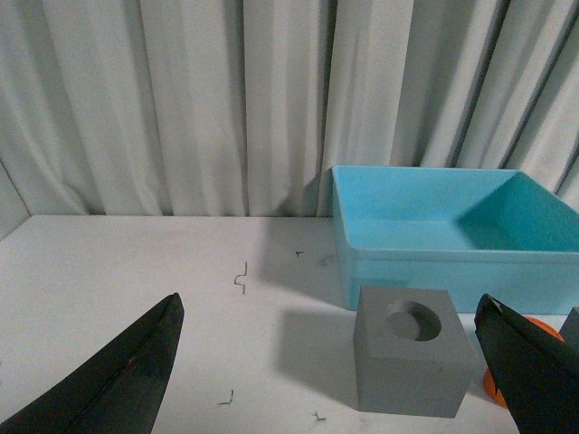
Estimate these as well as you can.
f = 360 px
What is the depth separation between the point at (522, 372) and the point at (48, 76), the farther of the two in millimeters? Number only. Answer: 429
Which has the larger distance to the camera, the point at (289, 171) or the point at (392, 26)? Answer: point at (289, 171)
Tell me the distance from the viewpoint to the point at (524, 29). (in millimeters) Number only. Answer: 473
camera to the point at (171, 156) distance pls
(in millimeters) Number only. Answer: 573
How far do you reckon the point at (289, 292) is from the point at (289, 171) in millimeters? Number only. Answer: 212
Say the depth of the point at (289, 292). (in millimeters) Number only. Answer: 483
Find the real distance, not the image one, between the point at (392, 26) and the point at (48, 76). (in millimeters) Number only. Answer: 483
